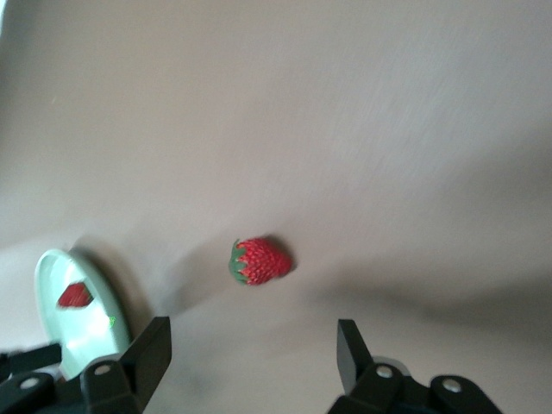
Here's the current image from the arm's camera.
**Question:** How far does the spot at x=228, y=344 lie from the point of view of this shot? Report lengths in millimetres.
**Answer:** Around 278mm

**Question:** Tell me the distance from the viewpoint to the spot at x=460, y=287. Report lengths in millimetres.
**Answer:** Around 165mm

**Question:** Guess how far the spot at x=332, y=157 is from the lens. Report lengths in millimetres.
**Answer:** Around 192mm

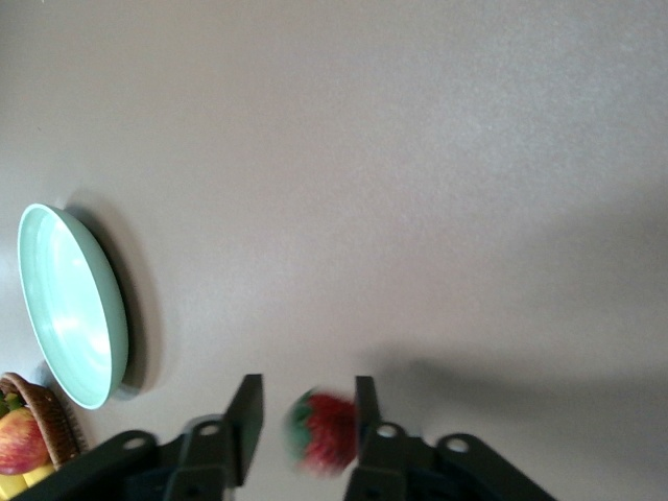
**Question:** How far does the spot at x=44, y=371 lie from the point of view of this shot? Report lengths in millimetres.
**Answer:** Around 535mm

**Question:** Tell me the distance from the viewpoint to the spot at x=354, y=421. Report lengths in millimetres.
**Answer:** Around 154mm

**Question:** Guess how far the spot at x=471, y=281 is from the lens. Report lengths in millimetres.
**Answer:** Around 160mm

